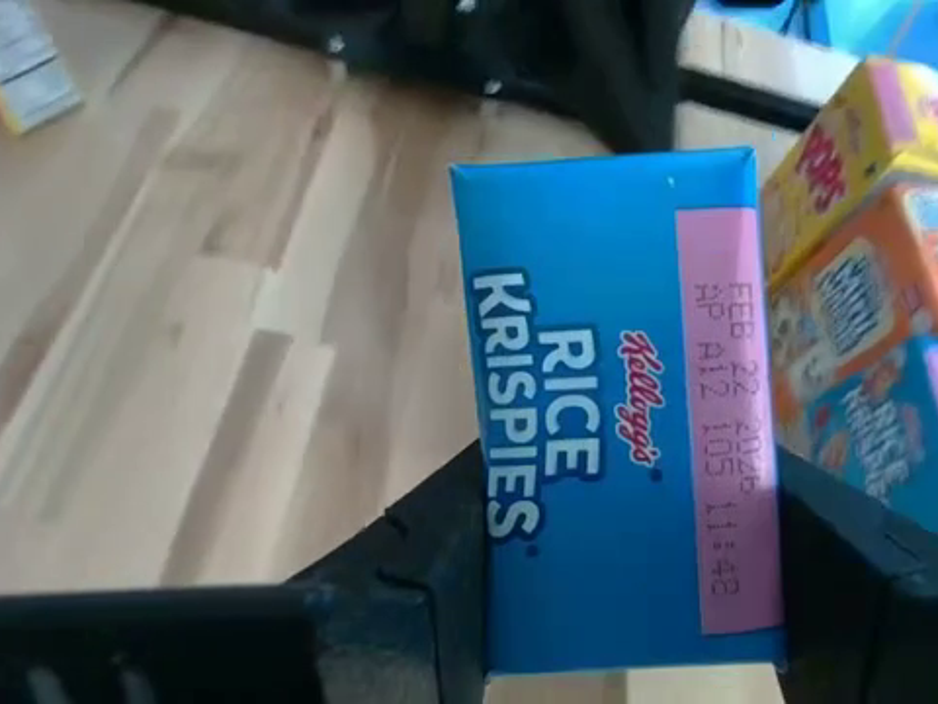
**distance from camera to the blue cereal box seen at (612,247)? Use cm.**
8.5 cm.

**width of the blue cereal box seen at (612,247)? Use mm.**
39 mm.

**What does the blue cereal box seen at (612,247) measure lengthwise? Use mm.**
68 mm.

